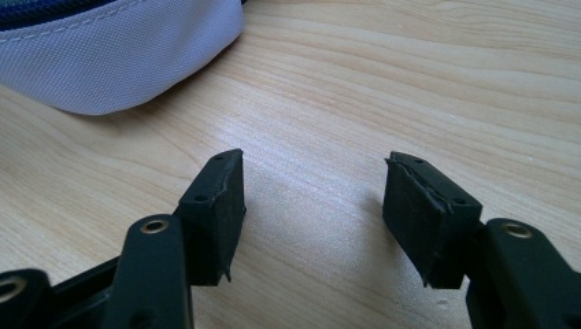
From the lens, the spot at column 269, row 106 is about 0.132 m away.
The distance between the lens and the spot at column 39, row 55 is 0.088 m.
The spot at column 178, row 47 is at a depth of 0.116 m.
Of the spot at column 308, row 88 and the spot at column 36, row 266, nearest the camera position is the spot at column 36, row 266.
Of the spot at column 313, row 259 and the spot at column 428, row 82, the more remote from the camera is the spot at column 428, row 82.
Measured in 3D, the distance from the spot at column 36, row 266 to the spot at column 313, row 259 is 0.091 m.
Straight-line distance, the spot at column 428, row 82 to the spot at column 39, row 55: 0.148 m.
